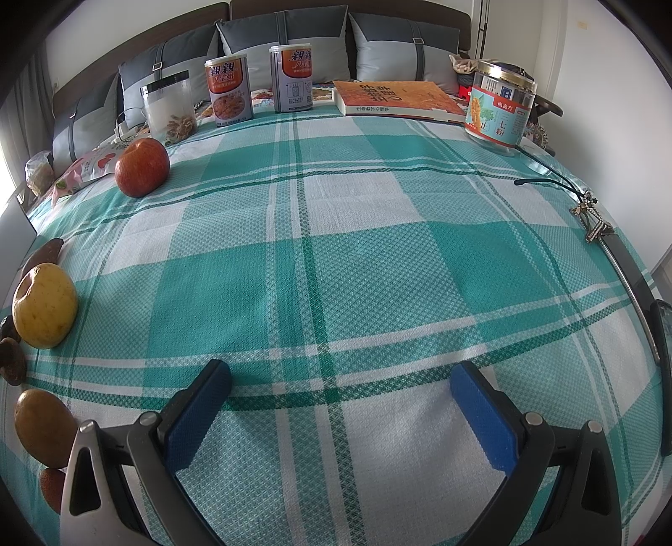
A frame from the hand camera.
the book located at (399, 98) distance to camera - 320 mm
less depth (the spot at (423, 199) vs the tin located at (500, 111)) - The spot at (423, 199)
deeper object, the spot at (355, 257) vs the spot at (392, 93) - The spot at (392, 93)
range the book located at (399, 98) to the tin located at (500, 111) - 163 mm
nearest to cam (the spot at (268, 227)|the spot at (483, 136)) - The spot at (268, 227)
